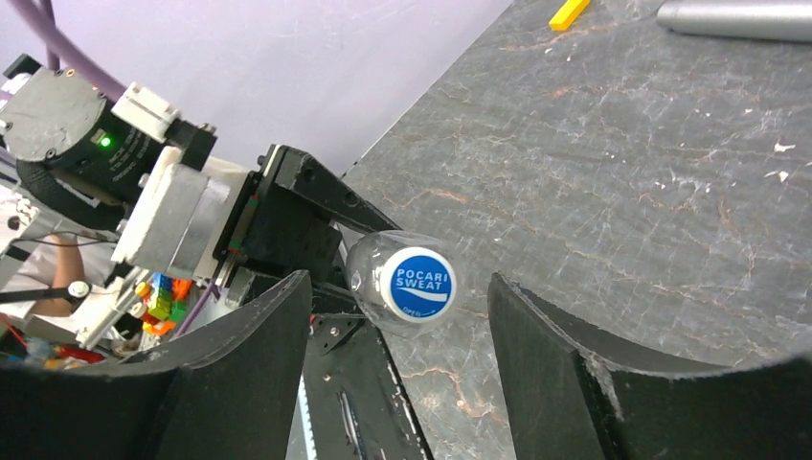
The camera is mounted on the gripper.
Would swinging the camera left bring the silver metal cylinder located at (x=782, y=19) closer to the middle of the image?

no

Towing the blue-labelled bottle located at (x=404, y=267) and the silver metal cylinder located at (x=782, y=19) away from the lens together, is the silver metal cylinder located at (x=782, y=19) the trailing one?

no

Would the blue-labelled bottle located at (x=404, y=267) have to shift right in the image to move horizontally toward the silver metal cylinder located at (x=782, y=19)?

yes

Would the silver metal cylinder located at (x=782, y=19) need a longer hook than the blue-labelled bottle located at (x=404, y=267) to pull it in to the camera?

yes

